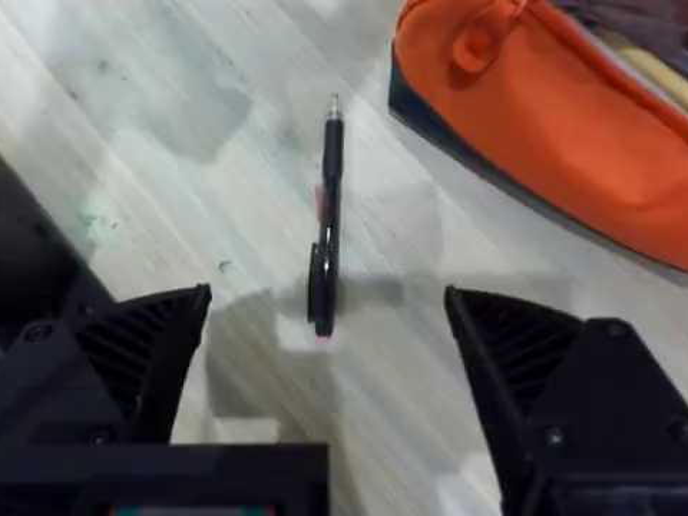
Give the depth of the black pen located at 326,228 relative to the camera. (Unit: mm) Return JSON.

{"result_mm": 310}

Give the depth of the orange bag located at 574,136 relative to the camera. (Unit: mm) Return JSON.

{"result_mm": 250}

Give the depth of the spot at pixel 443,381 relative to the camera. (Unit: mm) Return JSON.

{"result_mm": 309}

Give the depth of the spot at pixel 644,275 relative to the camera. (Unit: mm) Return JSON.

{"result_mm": 304}

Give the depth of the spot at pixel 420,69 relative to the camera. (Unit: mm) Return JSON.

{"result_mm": 270}

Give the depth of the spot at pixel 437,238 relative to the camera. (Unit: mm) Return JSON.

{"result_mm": 312}

